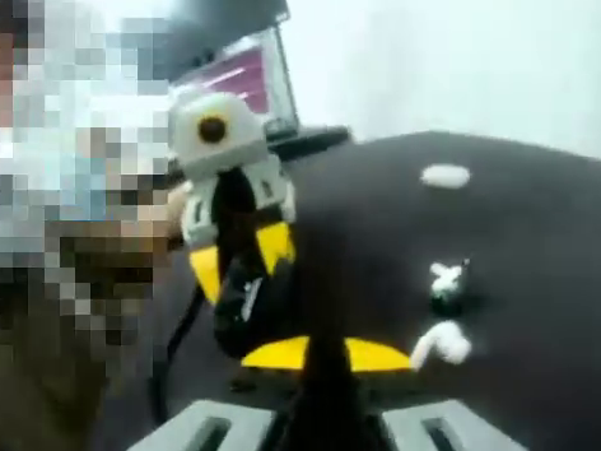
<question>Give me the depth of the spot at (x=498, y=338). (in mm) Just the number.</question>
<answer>97</answer>
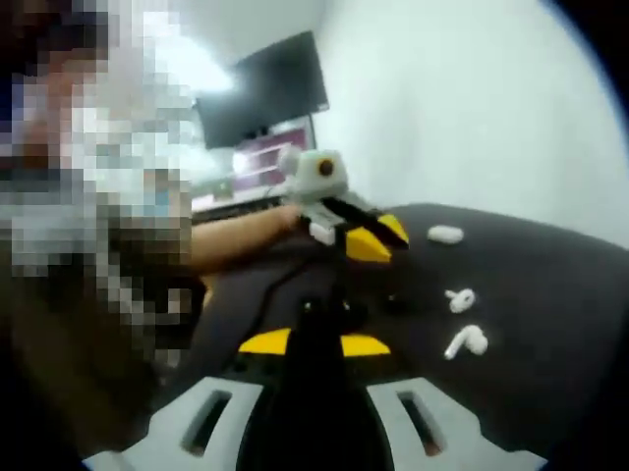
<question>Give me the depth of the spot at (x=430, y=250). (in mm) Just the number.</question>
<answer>274</answer>
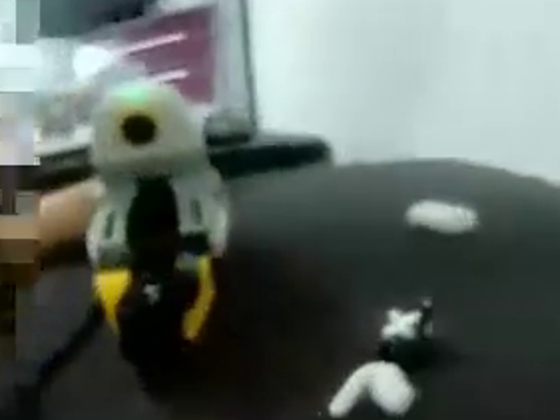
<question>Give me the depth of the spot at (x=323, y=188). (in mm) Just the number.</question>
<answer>595</answer>
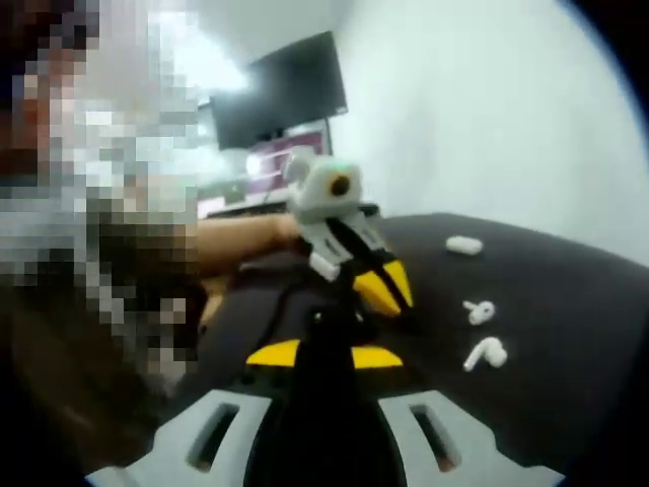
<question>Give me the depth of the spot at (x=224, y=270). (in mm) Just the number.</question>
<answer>288</answer>
